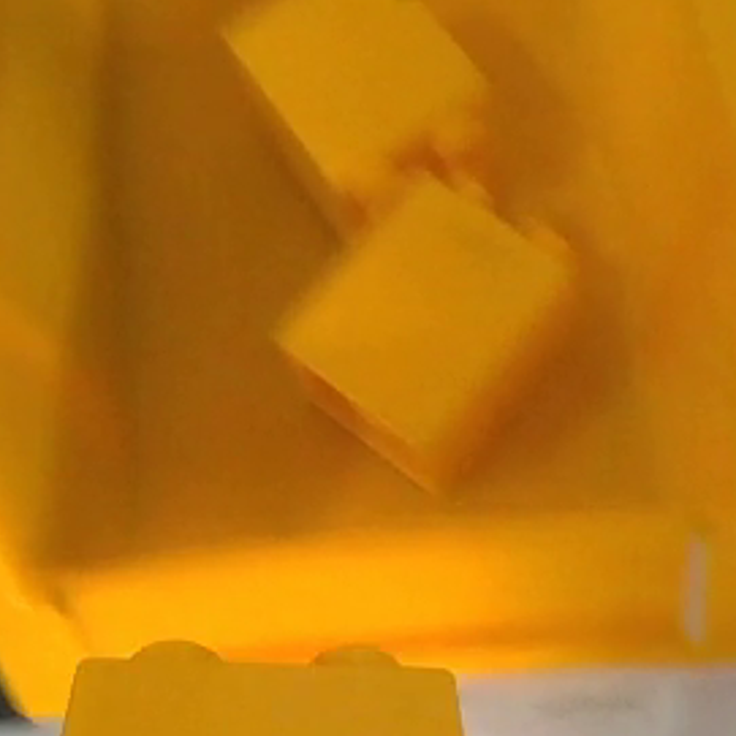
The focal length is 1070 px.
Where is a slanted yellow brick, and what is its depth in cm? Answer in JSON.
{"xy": [373, 96], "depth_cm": 18.5}
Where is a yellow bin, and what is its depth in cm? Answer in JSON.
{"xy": [90, 232], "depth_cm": 20.7}
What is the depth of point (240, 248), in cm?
21.8
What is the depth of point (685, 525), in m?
0.14
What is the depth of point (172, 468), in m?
0.21
